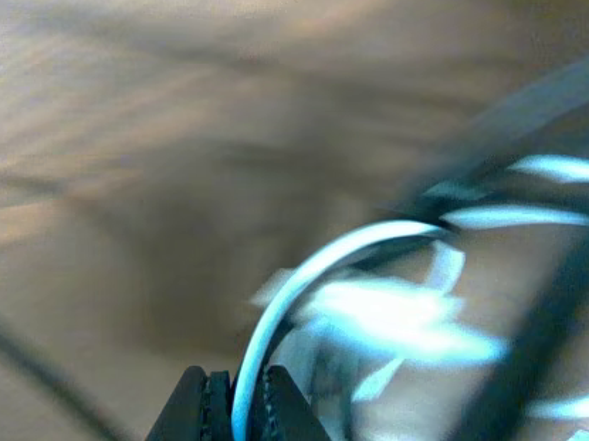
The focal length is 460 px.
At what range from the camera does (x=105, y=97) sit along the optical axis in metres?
0.211

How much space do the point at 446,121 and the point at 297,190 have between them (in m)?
0.072

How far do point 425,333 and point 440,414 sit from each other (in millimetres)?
30

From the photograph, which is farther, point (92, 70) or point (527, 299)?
point (92, 70)

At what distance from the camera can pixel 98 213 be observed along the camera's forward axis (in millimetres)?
196

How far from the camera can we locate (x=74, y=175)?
20.0 centimetres

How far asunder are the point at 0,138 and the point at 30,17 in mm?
68

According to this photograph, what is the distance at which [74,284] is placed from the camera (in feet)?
0.615

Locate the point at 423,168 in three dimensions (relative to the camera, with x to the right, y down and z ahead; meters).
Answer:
(0.054, -0.022, 0.204)

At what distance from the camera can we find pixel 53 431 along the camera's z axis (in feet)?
0.563

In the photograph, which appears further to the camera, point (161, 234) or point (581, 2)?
point (581, 2)

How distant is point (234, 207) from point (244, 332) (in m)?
0.053

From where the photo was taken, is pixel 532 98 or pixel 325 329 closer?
pixel 325 329

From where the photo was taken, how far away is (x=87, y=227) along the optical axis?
194 mm

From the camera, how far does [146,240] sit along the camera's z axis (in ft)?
0.634

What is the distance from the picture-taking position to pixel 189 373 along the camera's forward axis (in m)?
0.085

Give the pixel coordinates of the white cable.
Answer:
(349, 250)

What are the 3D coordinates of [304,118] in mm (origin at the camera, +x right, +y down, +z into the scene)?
(4, -46, 210)
